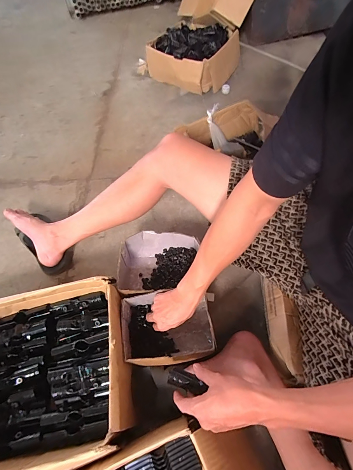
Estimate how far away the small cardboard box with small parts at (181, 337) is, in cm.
59.4
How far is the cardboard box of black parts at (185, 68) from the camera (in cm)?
118.7
